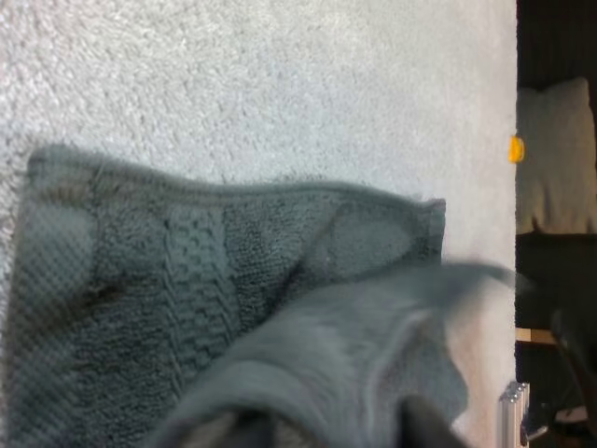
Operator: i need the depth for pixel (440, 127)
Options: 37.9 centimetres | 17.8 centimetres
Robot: 37.9 centimetres
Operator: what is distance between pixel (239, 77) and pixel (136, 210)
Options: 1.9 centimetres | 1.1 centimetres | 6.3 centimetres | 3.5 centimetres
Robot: 6.3 centimetres
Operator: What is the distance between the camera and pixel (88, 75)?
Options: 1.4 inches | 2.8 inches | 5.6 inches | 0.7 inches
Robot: 5.6 inches
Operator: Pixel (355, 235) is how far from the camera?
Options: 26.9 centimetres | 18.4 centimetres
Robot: 26.9 centimetres
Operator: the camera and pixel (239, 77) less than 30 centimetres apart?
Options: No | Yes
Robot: Yes
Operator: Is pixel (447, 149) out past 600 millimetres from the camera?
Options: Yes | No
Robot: No
